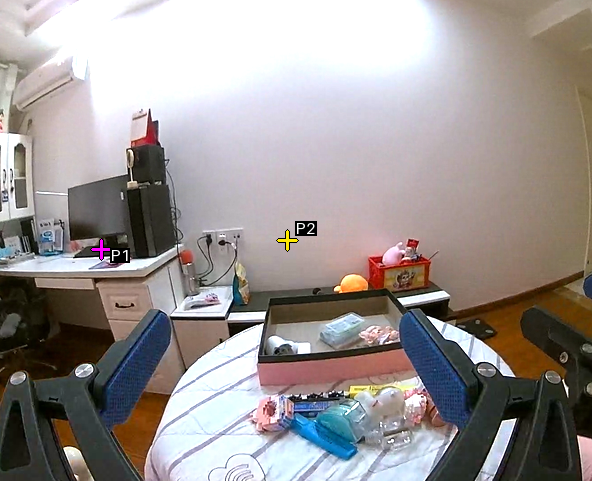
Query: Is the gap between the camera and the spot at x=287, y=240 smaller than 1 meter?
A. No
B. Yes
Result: A. No
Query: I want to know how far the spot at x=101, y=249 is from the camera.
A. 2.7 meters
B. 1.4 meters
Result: B. 1.4 meters
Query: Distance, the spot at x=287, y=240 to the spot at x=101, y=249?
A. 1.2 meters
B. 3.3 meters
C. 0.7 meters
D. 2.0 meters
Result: A. 1.2 meters
